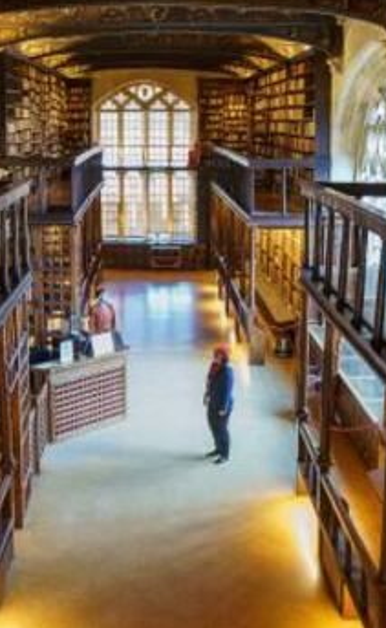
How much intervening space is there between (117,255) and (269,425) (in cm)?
1091

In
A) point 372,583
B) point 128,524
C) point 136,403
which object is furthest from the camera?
point 136,403

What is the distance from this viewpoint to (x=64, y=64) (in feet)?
59.6

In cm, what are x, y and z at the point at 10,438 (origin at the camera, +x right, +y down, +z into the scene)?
(-137, 92, 644)

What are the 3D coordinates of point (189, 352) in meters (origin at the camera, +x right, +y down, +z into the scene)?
(-0.06, 0.54, 12.44)

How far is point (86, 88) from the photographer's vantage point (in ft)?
68.1

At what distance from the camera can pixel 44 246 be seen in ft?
36.3

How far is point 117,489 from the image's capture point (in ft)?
25.6

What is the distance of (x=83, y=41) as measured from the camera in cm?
1567

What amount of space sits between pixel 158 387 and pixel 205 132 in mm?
11646

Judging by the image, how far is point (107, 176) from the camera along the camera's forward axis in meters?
20.7

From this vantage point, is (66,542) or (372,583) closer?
(372,583)

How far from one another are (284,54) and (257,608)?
11.2m

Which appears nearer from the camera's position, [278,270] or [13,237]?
[13,237]

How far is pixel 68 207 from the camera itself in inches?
415

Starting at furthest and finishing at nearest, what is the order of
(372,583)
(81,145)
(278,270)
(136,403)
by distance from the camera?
(81,145) → (278,270) → (136,403) → (372,583)

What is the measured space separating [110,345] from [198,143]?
12.5 meters

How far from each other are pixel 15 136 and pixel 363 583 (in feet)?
33.3

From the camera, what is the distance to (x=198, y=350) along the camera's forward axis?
12.6 metres

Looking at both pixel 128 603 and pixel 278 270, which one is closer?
pixel 128 603

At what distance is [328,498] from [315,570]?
60 cm

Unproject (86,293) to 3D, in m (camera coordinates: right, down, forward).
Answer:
(-1.65, -0.32, 13.19)

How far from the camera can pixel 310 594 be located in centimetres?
620
